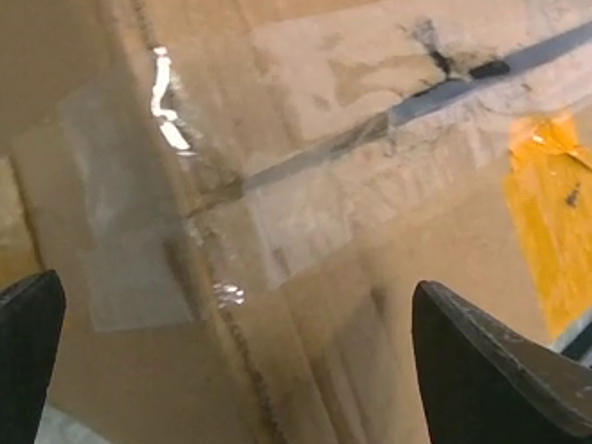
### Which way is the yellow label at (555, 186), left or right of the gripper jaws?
Right

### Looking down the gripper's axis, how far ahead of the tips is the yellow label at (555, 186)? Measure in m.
0.06 m

